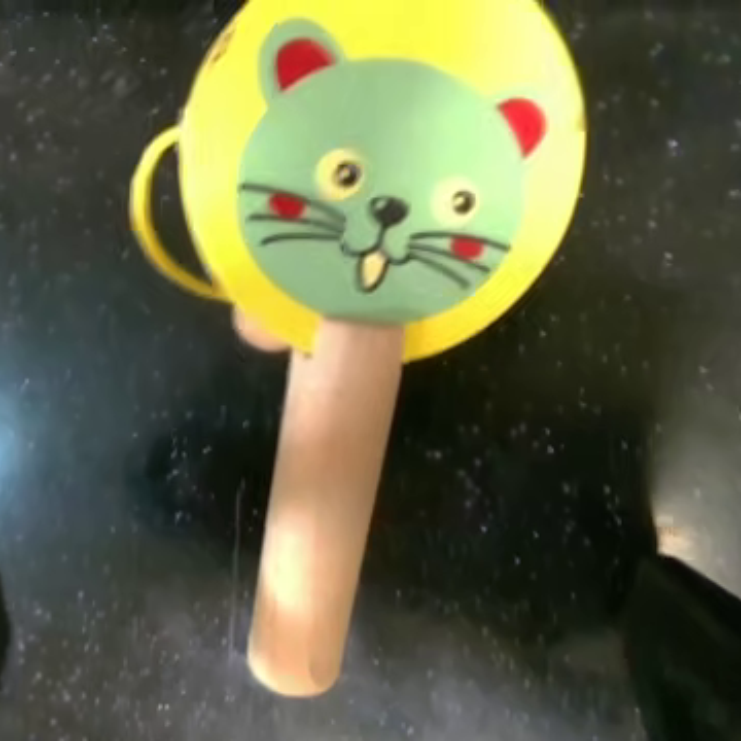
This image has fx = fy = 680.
1. How far are the fingers' ends from the yellow disc?
Options: 0.24 m | 0.11 m | 0.16 m | 0.07 m
0.07 m
2. How far are the fingers' ends from the yellow rattle drum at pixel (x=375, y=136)?
Options: 0.06 m | 0.04 m
0.06 m
3. How far are the fingers' ends from the wooden handle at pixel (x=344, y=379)?
Options: 0.09 m | 0.04 m | 0.06 m
0.04 m
